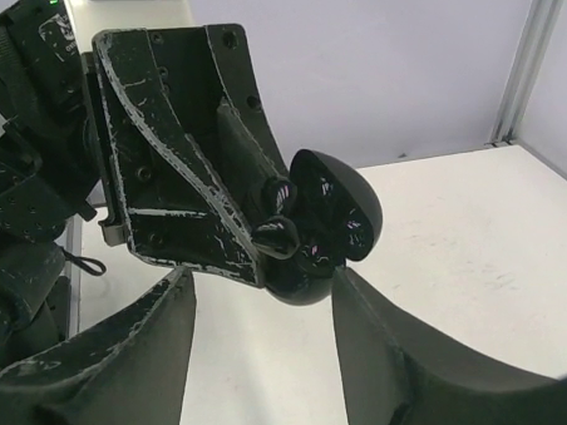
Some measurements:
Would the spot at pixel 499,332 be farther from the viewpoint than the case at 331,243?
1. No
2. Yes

2

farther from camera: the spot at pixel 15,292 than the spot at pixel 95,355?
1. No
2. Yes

2

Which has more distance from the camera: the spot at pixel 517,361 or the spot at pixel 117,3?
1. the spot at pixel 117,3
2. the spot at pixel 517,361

2

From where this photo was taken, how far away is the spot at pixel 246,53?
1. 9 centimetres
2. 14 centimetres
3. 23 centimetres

3

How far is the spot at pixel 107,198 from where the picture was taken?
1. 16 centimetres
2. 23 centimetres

2

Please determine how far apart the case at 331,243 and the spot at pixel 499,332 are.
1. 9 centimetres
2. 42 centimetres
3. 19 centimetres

2

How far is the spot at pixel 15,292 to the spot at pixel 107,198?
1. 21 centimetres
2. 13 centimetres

1

